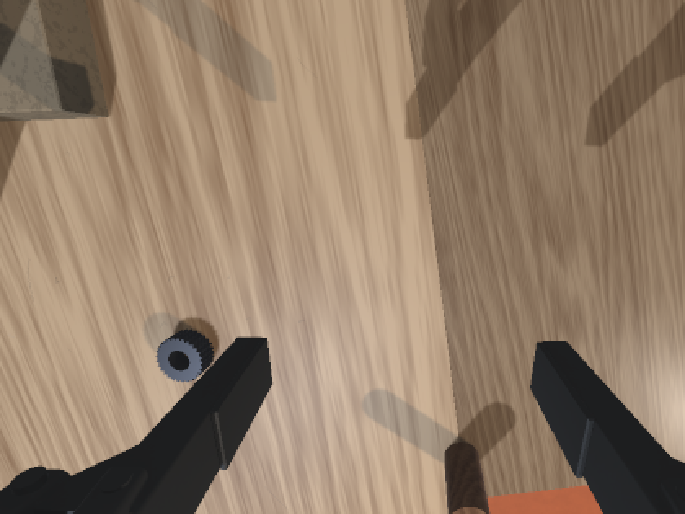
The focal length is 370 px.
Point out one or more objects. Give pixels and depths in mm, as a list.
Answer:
- cylinder [465, 493]: 200 mm
- gear [178, 361]: 262 mm

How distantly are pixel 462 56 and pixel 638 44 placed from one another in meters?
0.087

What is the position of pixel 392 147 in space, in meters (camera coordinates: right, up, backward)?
(0.031, 0.060, -0.206)

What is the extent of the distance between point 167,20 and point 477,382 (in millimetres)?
275

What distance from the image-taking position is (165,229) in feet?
0.819

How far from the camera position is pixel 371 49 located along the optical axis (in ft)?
0.647

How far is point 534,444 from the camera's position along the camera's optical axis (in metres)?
0.228

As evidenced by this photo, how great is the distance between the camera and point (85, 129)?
9.67 inches

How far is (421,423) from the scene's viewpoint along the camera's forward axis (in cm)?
24.1

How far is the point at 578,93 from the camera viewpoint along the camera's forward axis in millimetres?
178

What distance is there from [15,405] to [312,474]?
0.741 feet

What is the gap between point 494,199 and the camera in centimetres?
19.9

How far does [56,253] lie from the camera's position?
0.272 m

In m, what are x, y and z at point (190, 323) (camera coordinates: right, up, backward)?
(-0.095, -0.045, -0.262)
